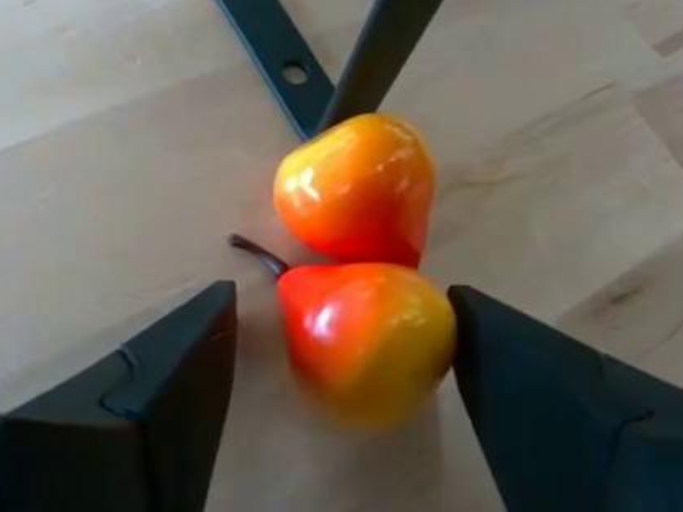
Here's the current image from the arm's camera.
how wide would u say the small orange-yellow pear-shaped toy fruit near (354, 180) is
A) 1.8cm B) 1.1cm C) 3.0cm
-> C)
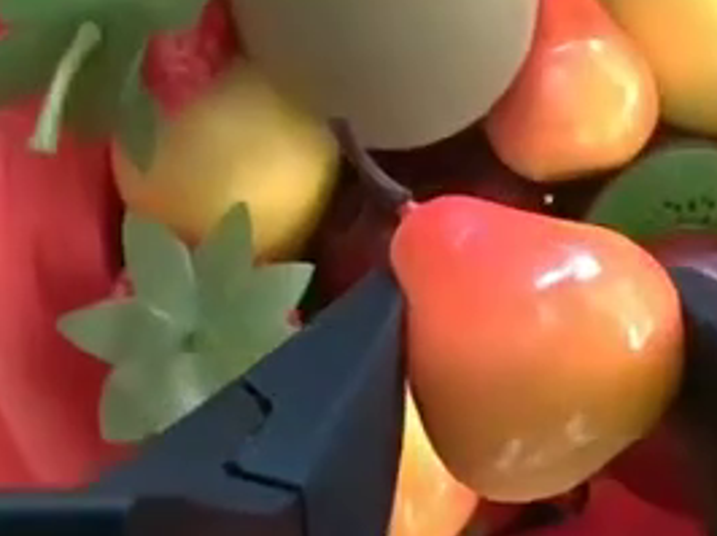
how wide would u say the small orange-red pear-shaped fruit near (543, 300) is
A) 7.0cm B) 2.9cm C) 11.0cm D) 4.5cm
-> B)
